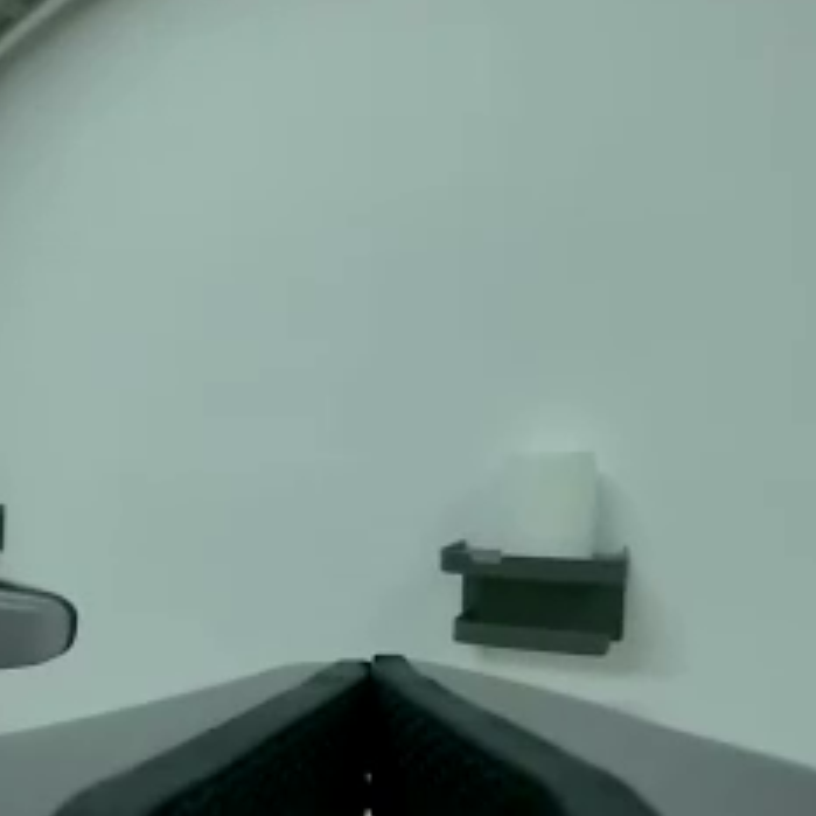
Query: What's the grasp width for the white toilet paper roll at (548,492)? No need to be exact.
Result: 9 cm
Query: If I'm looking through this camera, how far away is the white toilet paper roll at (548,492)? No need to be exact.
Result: 46 cm
